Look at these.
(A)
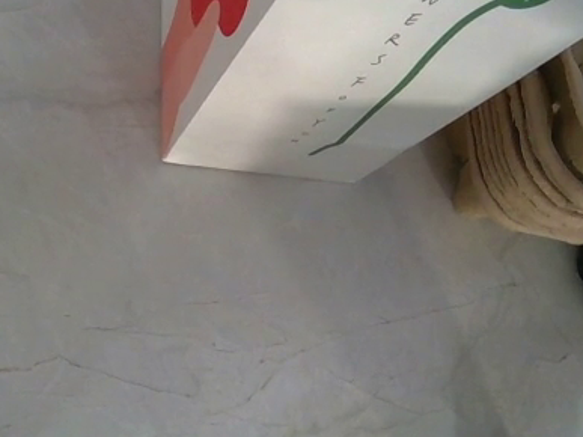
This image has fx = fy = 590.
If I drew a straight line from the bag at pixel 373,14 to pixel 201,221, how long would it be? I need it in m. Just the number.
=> 0.133
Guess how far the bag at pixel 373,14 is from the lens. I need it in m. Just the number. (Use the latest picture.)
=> 0.192
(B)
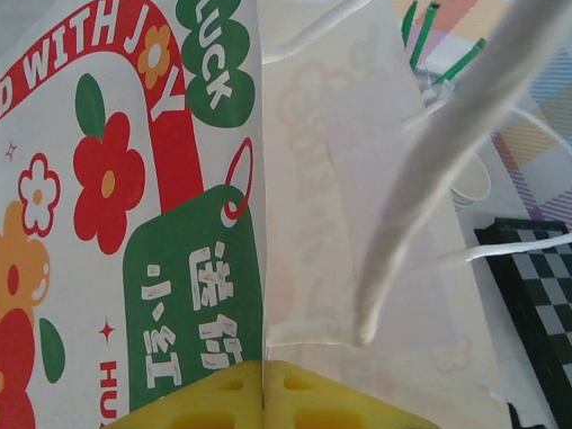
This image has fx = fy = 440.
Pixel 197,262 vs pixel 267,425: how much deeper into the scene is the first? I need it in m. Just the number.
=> 0.051
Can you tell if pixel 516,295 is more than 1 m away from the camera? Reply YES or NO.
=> NO.
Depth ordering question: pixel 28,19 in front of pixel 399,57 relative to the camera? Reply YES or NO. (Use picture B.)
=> NO.
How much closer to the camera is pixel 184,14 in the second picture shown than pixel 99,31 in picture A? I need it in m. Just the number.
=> 0.162
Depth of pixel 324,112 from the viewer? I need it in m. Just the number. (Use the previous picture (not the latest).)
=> 0.243
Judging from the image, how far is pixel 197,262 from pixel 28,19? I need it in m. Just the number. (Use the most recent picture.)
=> 0.542
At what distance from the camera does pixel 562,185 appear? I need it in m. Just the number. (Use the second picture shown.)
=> 0.840
